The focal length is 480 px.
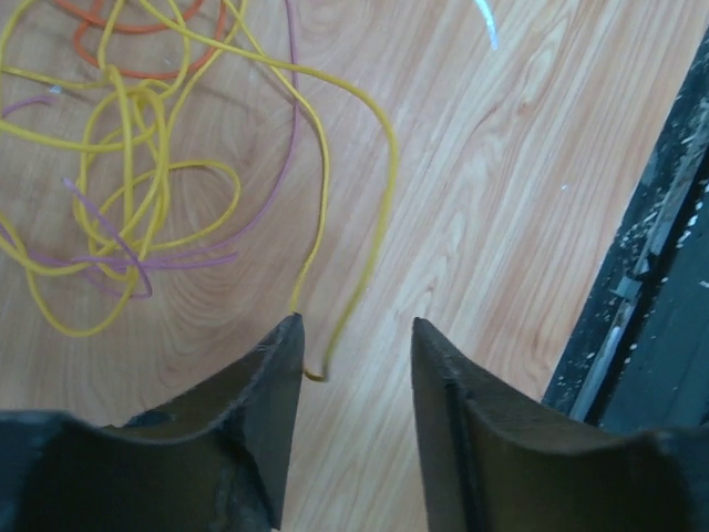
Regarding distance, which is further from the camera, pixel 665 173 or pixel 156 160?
pixel 665 173

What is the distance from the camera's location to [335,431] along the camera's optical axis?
0.677ft

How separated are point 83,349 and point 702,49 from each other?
311 mm

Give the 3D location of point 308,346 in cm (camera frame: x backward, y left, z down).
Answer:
(-19.7, 1.9, 3.3)

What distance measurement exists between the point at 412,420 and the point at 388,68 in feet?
0.49

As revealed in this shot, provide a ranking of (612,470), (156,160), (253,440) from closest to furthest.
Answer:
(612,470), (253,440), (156,160)

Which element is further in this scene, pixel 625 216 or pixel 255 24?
pixel 625 216

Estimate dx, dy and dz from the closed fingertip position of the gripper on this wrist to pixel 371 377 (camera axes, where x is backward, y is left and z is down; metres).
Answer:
(-0.058, -0.007, 0.029)

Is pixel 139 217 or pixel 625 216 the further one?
pixel 625 216

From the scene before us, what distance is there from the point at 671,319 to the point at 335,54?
21.3 centimetres

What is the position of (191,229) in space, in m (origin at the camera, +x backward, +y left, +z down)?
(-0.178, 0.060, -0.013)

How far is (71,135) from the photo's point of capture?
0.534 feet

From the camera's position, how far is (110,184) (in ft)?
0.55

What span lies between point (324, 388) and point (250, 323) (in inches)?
1.67

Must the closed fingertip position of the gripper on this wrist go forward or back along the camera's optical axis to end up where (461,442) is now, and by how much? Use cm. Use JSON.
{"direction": "back", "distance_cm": 7.5}

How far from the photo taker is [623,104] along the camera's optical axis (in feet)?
0.72

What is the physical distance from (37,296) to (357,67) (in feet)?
0.47

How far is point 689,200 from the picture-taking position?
9.52 inches

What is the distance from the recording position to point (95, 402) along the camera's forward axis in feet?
0.58

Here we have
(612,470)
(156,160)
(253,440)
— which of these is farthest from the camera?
(156,160)

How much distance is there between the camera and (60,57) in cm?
15.8

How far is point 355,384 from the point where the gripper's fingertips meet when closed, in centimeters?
6.5

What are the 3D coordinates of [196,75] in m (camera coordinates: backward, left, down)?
(-0.170, 0.056, -0.067)

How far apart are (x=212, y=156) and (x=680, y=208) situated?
0.756ft

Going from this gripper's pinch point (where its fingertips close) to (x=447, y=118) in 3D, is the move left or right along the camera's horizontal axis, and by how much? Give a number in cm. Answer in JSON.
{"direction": "right", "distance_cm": 3.8}

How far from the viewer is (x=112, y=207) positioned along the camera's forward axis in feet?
0.56

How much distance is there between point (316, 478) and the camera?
20.7cm
